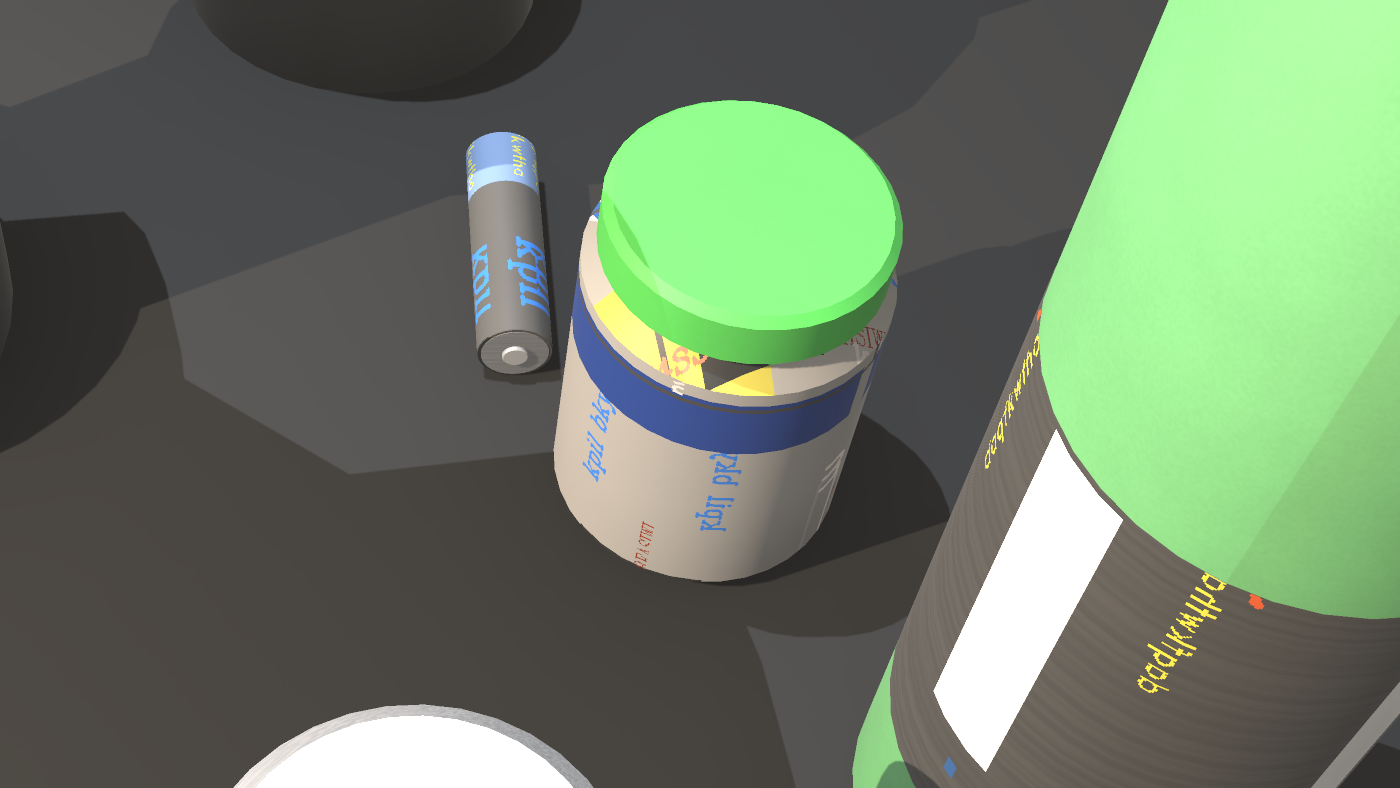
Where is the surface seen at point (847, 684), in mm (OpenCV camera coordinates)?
(33, 66, 467)

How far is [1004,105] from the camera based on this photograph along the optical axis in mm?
587

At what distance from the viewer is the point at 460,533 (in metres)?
0.477

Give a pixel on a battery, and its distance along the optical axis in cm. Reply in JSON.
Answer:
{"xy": [508, 255], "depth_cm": 50.5}

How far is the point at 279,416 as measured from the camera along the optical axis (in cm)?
49.0

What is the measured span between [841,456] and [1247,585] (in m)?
0.162

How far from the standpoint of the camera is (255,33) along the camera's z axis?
547 millimetres

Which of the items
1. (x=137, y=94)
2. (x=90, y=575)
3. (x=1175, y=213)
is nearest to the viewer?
(x=1175, y=213)

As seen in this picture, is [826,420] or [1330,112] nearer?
[1330,112]

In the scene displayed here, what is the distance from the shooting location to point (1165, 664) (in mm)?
328

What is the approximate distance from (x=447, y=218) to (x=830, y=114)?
4.51 inches

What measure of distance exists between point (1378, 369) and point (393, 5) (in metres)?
0.330

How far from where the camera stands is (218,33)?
55.9 centimetres

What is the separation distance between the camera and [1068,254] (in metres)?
0.321

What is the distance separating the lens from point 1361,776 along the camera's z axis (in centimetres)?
47.1

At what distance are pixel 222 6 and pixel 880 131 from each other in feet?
0.595

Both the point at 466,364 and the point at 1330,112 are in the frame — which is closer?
the point at 1330,112

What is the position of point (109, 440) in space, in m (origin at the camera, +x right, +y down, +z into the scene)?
(-0.137, 0.011, 0.480)
